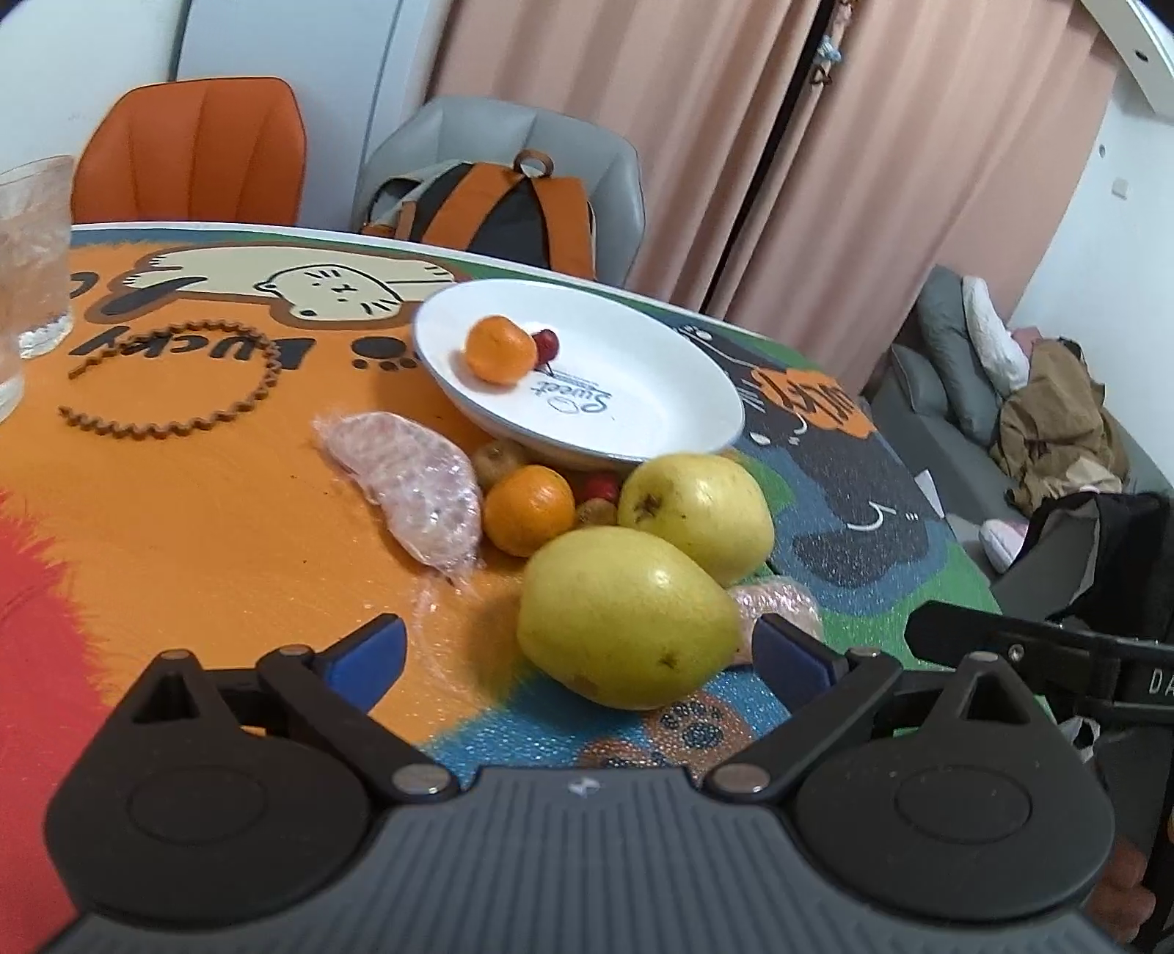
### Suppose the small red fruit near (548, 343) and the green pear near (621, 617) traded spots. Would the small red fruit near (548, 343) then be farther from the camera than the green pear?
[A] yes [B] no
[B]

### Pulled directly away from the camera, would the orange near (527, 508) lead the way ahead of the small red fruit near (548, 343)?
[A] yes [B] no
[B]

